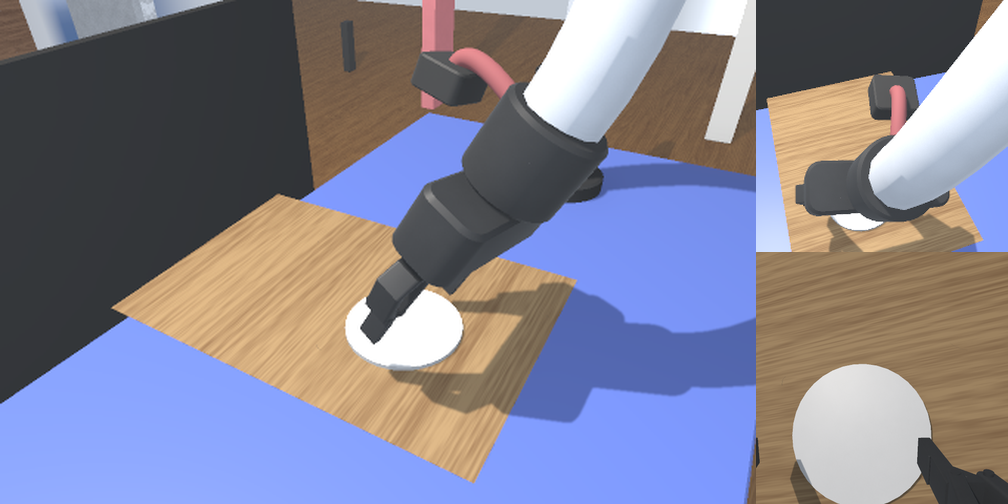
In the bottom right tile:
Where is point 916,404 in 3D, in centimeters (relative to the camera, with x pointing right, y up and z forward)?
(2.5, -1.9, 19.9)

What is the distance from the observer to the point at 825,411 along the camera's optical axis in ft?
0.669

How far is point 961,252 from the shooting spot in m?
0.231

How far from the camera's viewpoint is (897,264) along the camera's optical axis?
0.235 metres

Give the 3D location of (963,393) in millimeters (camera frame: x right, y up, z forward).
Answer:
(58, -11, 202)

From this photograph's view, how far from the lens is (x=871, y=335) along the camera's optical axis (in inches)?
8.68

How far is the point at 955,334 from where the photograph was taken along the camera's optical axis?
0.214 meters

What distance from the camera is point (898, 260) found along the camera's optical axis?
236 millimetres

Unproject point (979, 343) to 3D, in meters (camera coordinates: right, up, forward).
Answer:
(0.072, 0.026, 0.210)

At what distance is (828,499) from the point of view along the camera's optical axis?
191 millimetres

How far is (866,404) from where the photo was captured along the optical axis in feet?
0.664

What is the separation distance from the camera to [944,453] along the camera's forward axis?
193mm
